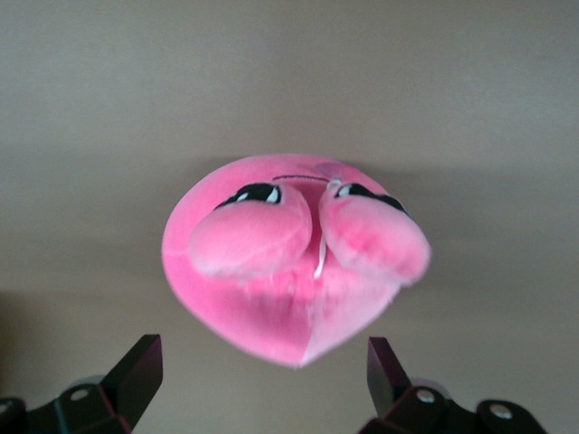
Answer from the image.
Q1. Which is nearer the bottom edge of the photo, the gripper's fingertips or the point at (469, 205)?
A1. the gripper's fingertips

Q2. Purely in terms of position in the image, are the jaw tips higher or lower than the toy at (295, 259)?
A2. lower

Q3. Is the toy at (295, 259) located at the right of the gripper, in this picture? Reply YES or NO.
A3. YES

